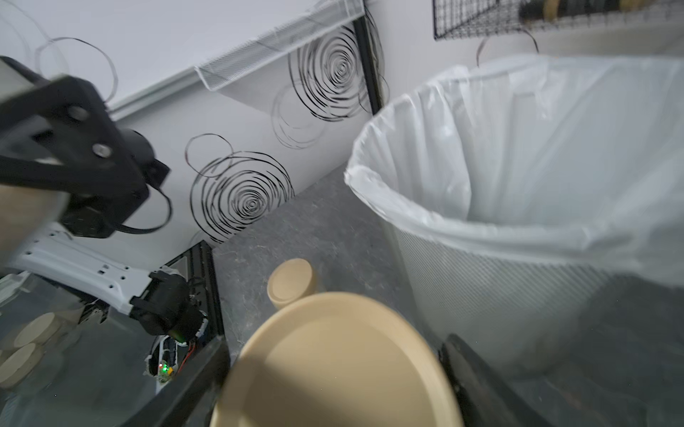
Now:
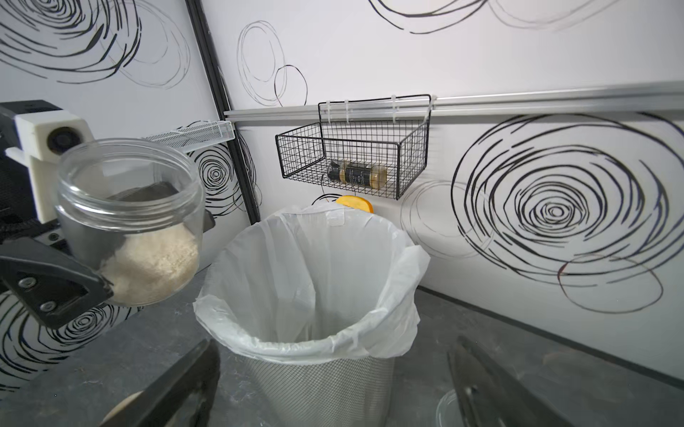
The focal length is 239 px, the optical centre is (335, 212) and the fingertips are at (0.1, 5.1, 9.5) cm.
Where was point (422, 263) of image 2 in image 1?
out of view
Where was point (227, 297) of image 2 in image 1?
[379, 173]
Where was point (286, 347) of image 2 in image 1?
[490, 230]
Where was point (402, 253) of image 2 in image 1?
out of view
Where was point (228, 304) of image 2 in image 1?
[382, 179]
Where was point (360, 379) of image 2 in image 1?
[577, 301]
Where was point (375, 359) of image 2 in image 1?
[626, 280]
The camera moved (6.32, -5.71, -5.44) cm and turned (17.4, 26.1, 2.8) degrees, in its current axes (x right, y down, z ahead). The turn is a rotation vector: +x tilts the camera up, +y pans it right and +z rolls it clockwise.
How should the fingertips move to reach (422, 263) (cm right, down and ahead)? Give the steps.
Match in image 1: out of view, so can't triangulate
Depth ≈ 27.5 cm
Right of the camera ≈ 10.1 cm
Down from the camera ≈ 5.5 cm
From the fingertips = (right, down, depth) - fingertips = (10.1, 5.5, 27.5) - (0.1, 5.1, 9.5) = (10.0, 0.4, 18.0) cm
Between the fingers? no
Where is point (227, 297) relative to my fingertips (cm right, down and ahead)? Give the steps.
Match in image 1: (379, 173)
Lens distortion: small, but non-square pixels can throw off triangulation
Depth ≈ 30.3 cm
Right of the camera ≈ -13.7 cm
Down from the camera ≈ 10.0 cm
From the fingertips = (right, down, depth) - fingertips = (-13.7, 10.0, 30.3) - (0.1, 5.1, 9.5) = (-13.8, 4.9, 20.8) cm
Between the fingers? no
